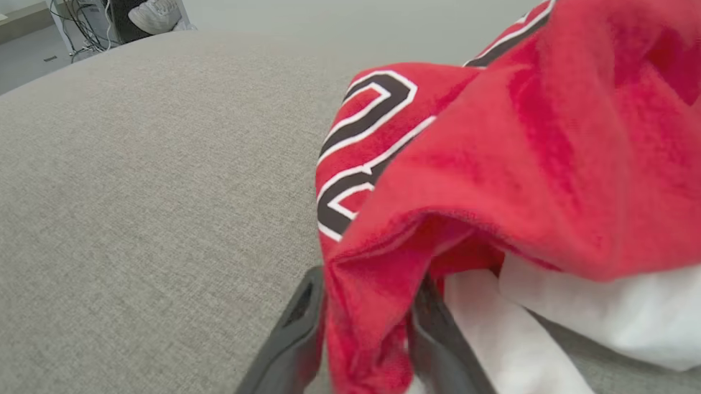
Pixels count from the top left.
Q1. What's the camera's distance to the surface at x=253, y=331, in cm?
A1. Close to 13.1 centimeters.

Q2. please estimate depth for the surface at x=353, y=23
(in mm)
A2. Maybe 654 millimeters.

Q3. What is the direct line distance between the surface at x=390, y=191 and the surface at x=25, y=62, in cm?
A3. Roughly 219.0 centimeters in a straight line.

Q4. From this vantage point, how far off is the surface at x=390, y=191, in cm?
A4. I'd say 7.4 centimeters.

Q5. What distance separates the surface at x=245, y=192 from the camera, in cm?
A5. Somewhere near 18.8 centimeters.

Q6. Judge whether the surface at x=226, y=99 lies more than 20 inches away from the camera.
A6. No.

